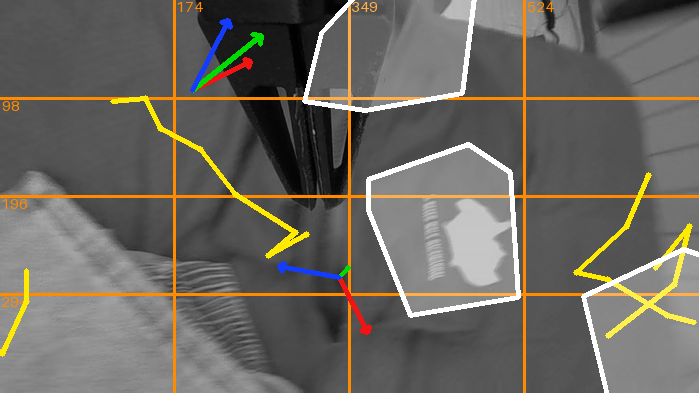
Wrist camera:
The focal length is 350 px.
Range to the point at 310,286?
I'd estimate 0.281 metres.
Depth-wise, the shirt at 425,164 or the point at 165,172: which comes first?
The point at 165,172 is in front.
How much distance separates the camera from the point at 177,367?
Roughly 0.211 metres.
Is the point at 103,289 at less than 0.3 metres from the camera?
yes
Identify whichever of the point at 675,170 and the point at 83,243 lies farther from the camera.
The point at 675,170 is the more distant one.
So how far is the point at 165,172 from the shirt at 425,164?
They're about 0.221 metres apart.
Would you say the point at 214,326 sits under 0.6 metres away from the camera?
yes
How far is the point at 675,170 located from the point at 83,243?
About 1.477 metres.
